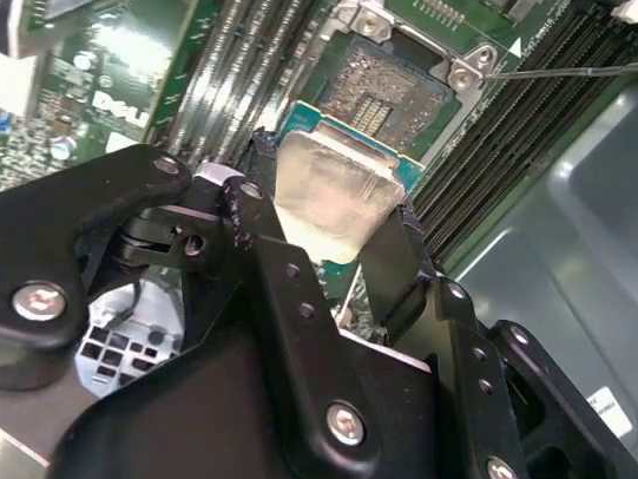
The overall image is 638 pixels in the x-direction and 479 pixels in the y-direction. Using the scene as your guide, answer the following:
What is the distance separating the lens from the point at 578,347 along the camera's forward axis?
0.182 metres

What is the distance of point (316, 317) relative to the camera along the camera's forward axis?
0.079 meters

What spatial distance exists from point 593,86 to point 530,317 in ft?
0.340

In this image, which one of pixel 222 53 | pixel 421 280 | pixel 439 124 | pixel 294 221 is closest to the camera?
pixel 421 280

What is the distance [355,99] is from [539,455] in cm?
15.1

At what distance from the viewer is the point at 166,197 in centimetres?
9.7

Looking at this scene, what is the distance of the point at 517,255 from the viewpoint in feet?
0.754

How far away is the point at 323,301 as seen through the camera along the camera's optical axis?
0.278 ft

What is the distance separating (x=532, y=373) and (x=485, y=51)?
14.2 centimetres

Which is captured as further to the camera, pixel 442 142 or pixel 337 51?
pixel 442 142

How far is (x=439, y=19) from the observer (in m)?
0.186

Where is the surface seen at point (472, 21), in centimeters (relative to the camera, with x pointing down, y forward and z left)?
(-8.8, 18.7, -6.2)

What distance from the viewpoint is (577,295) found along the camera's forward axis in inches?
7.54

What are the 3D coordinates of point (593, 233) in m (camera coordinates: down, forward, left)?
(-0.003, 0.197, -0.113)

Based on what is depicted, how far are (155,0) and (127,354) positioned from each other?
8.38 inches

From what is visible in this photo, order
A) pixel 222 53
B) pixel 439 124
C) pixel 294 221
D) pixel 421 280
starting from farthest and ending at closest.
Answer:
pixel 439 124, pixel 222 53, pixel 294 221, pixel 421 280

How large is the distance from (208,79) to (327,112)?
0.175 ft

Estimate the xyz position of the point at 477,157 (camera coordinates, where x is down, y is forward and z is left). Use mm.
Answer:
(-39, 221, -74)

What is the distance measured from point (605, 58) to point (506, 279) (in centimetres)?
10.5

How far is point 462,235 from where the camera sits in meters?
0.250

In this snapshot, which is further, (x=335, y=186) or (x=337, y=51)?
(x=337, y=51)

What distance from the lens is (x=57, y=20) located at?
13.8 centimetres

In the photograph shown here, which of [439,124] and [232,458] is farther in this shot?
[439,124]
